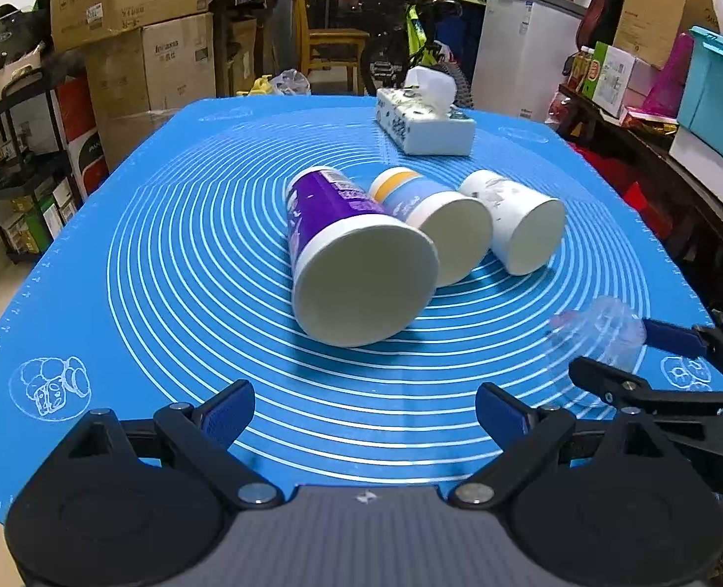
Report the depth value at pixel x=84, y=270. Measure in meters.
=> 0.248 meters
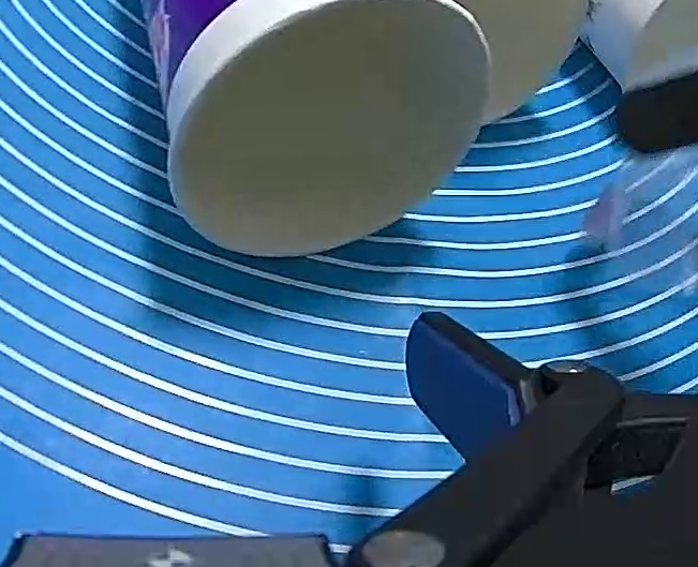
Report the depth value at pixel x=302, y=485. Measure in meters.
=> 0.180 meters
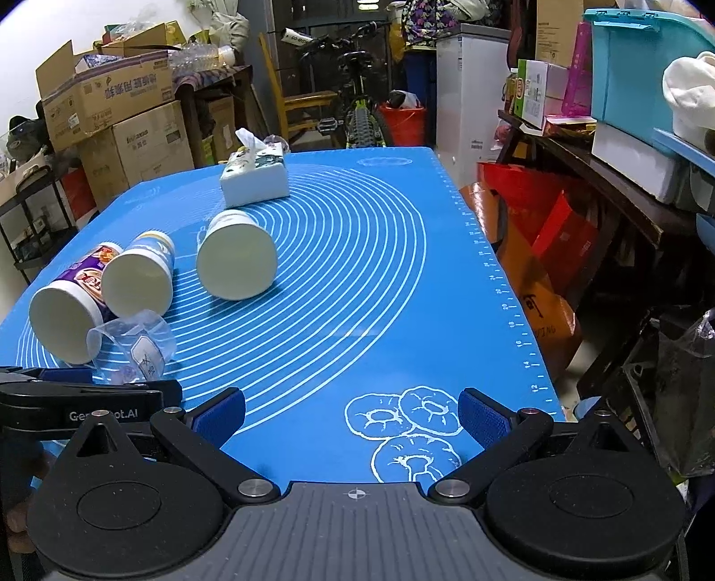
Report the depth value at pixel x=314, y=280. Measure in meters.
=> 0.287 meters
